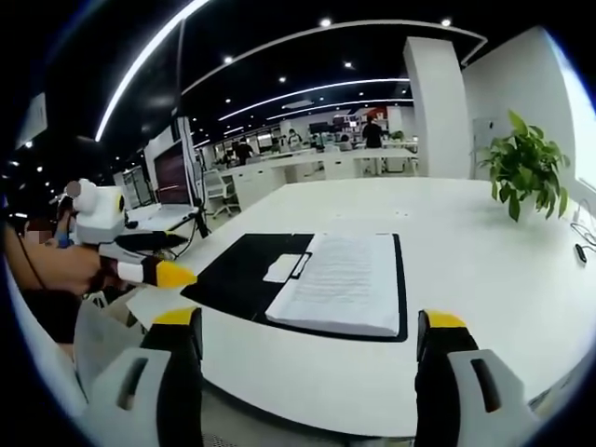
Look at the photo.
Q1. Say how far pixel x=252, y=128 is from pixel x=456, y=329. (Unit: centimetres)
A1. 657.3 cm

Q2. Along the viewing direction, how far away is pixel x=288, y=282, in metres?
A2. 0.378 m

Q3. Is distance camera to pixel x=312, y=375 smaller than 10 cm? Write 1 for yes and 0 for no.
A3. 0

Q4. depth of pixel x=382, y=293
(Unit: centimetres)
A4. 30.1 cm

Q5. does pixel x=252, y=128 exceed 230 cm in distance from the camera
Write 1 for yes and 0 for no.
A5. 1

